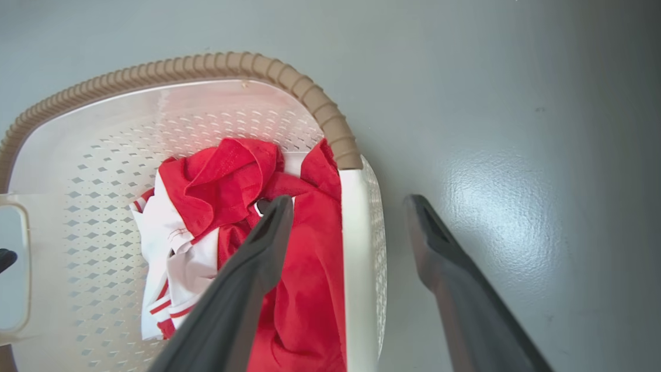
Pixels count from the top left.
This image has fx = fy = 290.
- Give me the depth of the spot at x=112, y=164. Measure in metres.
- 0.247 m from the camera.
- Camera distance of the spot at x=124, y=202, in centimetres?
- The spot at x=124, y=202 sits about 26.7 cm away.
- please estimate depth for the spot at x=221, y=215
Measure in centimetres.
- The depth is 23.9 cm.
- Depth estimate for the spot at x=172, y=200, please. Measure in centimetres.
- I'd say 24.2 cm.
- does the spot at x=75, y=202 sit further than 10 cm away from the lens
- Yes.
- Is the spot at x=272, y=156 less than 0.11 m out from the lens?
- No.
